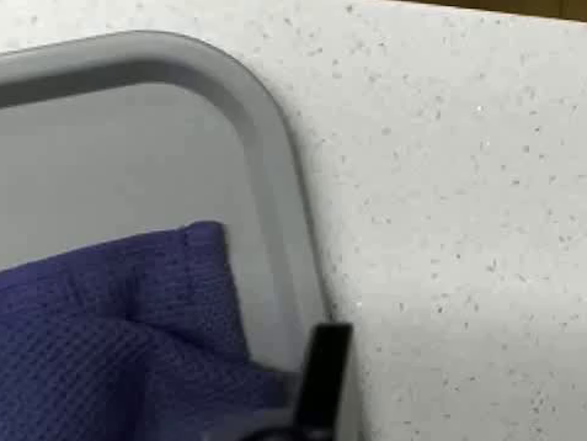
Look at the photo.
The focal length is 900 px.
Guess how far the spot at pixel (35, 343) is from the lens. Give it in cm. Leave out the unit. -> 36
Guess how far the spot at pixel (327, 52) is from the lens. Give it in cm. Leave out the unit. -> 39
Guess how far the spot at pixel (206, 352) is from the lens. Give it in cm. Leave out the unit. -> 38
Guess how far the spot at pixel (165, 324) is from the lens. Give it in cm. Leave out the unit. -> 39
